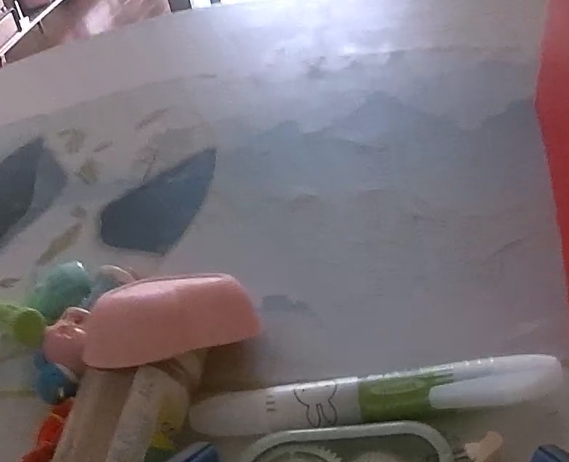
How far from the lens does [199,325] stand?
0.198 meters

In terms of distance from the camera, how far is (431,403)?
0.580 ft

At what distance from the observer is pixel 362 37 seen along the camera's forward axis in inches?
17.16

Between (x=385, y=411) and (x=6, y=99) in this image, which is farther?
(x=6, y=99)

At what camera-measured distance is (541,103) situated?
0.994ft

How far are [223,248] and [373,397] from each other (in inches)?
4.97

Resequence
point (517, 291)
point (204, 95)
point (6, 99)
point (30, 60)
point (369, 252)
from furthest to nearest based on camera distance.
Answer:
1. point (30, 60)
2. point (6, 99)
3. point (204, 95)
4. point (369, 252)
5. point (517, 291)

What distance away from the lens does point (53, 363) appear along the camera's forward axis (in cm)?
21.4

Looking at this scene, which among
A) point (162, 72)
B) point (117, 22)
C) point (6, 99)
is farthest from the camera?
point (117, 22)

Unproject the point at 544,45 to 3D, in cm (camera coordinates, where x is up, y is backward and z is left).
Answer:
(11.8, -28.6, -14.9)

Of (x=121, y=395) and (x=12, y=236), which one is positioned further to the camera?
(x=12, y=236)

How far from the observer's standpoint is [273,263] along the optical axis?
0.265 meters

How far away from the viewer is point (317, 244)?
0.268m

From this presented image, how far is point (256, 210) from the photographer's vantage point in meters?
0.296

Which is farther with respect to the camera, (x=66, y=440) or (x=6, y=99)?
(x=6, y=99)

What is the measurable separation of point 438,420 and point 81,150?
1.080ft

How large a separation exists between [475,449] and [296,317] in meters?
0.100

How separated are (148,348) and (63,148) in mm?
277

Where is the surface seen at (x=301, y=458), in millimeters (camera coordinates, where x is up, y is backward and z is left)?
(-77, -175, -5)

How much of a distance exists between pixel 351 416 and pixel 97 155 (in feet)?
0.941

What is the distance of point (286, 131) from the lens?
34.9 centimetres

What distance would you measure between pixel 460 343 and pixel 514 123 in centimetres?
17.1

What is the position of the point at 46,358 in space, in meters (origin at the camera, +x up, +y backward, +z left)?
(-0.050, -0.215, 0.105)
